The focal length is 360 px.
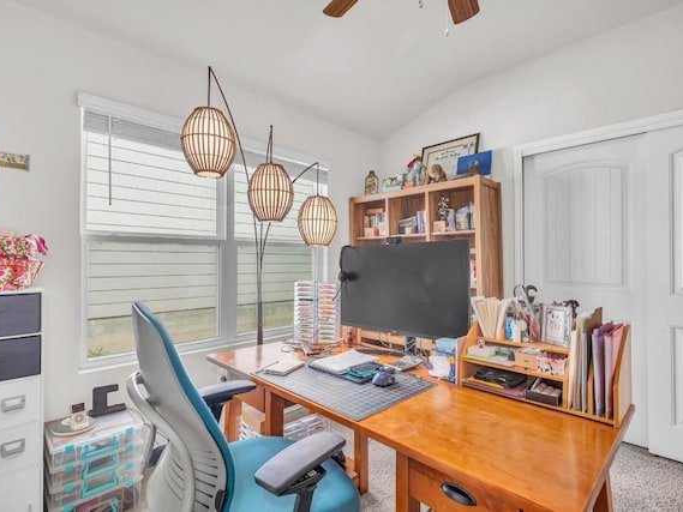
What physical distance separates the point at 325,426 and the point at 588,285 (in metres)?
2.02

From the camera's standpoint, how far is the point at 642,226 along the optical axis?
7.57 feet

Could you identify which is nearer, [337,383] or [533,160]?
[337,383]

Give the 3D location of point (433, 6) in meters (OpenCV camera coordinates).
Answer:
(0.55, -1.49, 2.14)

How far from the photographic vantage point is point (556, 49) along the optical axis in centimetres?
259

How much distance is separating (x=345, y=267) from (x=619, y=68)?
223 centimetres

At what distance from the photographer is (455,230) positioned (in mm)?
2774

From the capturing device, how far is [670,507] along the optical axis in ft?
5.80

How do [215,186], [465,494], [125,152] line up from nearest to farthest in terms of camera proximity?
[465,494], [125,152], [215,186]

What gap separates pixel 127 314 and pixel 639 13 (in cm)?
364

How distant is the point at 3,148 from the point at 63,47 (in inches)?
24.7

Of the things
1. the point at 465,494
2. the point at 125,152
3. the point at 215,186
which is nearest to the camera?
the point at 465,494

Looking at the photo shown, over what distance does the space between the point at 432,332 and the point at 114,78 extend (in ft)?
7.27

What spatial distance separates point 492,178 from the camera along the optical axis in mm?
2896

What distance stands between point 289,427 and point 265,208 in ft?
4.12

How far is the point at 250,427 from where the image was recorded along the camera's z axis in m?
1.79

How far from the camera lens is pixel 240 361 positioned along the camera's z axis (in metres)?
1.74

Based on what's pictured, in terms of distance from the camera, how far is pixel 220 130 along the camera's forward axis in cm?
147

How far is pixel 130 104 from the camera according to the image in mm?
2049

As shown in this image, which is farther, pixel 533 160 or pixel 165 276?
pixel 533 160

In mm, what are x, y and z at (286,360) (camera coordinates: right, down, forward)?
(-267, 503, 1702)

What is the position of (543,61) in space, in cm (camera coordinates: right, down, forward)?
(148, -142, 265)

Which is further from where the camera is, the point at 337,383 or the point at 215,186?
the point at 215,186
